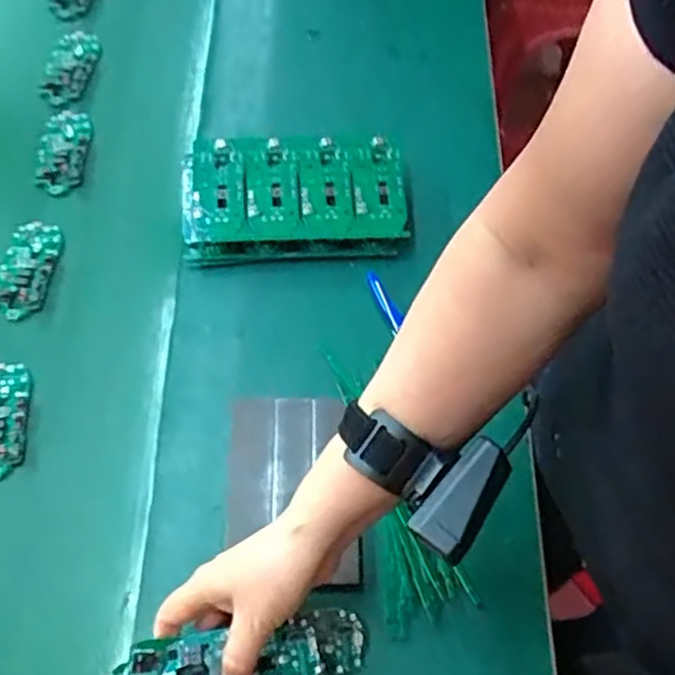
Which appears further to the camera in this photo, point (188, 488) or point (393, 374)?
point (188, 488)

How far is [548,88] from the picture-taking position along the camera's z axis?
1.442 m

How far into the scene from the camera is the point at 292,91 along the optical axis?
0.899 meters

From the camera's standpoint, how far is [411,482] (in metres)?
0.415

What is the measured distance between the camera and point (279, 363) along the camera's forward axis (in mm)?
630

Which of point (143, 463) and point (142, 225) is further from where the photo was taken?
point (142, 225)

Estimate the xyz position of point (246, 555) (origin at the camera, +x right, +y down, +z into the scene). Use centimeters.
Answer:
(-5.7, 13.6, 44.1)

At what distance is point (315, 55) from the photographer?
905mm

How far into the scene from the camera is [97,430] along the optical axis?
2.057ft

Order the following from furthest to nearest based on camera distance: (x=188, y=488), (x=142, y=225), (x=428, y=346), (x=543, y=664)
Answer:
(x=142, y=225), (x=188, y=488), (x=543, y=664), (x=428, y=346)

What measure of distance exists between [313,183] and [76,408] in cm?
29.6

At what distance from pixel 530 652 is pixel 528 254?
304 mm

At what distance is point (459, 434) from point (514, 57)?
119.2 cm

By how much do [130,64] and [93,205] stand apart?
24.2cm

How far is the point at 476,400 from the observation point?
406mm

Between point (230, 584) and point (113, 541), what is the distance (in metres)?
0.170

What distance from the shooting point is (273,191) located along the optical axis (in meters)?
0.684

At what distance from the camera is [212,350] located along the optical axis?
63.3cm

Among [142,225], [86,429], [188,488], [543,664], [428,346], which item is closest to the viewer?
[428,346]

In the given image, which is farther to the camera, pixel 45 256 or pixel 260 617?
pixel 45 256

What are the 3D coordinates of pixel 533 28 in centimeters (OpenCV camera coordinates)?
(36.9, -57.9, 140.7)

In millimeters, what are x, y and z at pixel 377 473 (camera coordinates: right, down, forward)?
(23, 77, 403)

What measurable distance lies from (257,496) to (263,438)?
0.048m
